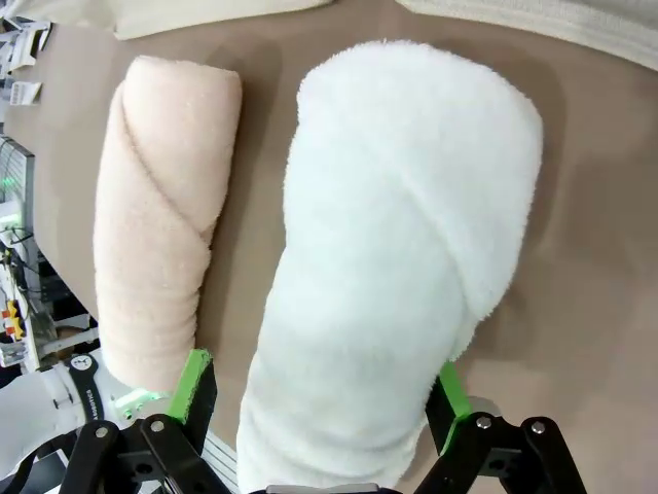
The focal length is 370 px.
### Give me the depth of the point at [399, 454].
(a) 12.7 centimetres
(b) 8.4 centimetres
a

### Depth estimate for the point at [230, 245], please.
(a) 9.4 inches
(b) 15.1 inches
a

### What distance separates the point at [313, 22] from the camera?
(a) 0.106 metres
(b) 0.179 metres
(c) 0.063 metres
b

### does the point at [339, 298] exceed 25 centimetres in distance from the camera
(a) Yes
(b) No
b

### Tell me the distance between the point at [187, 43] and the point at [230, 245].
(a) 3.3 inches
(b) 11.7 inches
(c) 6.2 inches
c

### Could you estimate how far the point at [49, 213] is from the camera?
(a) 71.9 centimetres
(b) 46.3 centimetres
b

